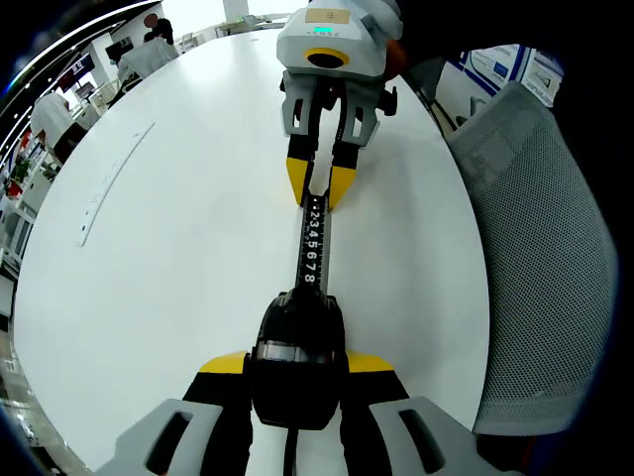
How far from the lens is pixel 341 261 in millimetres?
188

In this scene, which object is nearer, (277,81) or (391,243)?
(391,243)

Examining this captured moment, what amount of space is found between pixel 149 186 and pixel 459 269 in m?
0.412

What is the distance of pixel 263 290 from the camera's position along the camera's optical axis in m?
0.179

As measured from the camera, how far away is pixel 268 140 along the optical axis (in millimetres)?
254

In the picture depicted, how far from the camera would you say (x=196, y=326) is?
0.165m

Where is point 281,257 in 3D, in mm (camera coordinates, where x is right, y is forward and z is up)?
(-22, 190, -4)

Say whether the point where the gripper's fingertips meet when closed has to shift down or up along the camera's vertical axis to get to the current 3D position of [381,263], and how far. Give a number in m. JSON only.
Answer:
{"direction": "up", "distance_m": 0.048}

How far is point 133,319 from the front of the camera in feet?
0.538

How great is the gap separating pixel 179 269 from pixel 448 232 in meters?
0.292

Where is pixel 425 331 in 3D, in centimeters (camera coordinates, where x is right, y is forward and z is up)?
(11.0, 16.1, -7.3)

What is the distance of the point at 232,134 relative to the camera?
264mm

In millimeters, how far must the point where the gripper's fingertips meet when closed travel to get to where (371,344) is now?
71

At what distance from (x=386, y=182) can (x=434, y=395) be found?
9.17 inches

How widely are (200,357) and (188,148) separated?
28.9 centimetres

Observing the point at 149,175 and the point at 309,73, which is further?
the point at 149,175

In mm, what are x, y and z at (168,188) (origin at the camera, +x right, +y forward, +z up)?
(-182, 228, 84)

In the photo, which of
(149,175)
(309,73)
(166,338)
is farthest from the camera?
(149,175)

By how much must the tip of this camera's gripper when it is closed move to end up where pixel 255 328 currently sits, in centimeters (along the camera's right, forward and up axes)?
(-4.6, 5.0, -0.6)

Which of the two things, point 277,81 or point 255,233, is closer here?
point 255,233

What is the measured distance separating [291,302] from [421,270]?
0.481 feet

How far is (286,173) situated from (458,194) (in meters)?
0.226

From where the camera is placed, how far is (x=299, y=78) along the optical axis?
0.457ft

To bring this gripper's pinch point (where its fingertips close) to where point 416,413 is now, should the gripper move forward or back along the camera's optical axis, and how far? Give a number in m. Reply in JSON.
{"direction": "back", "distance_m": 0.068}

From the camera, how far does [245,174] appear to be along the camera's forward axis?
230 mm

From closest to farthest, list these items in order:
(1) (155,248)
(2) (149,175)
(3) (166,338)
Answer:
(3) (166,338), (1) (155,248), (2) (149,175)

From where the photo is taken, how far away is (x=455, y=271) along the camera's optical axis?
181 mm
